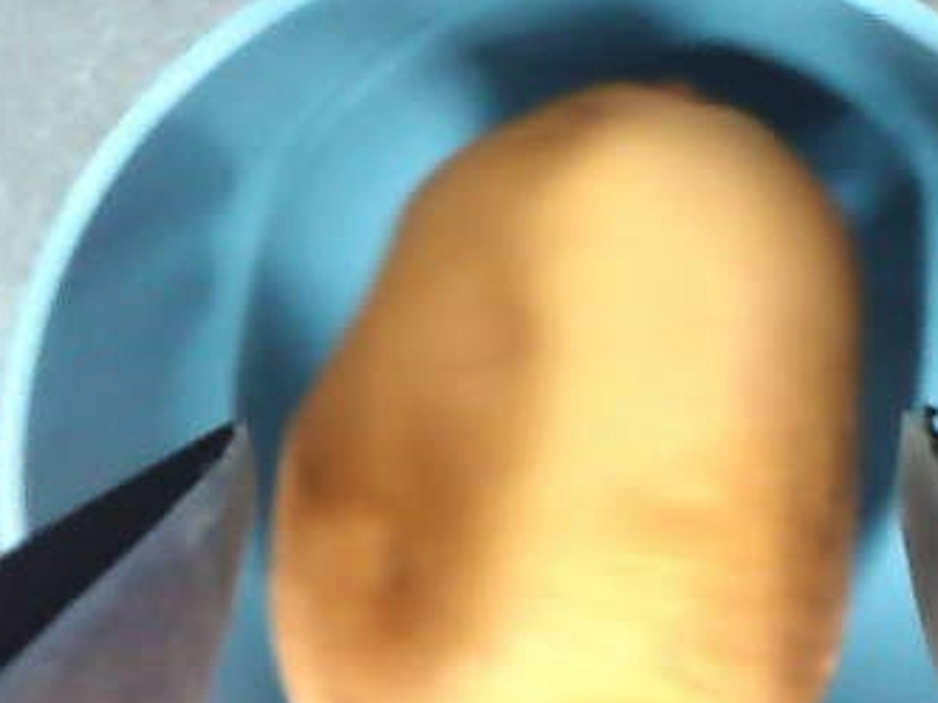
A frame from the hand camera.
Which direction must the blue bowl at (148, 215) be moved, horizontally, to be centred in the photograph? right
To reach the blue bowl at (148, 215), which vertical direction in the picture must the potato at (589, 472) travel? up
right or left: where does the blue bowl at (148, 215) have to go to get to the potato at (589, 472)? right
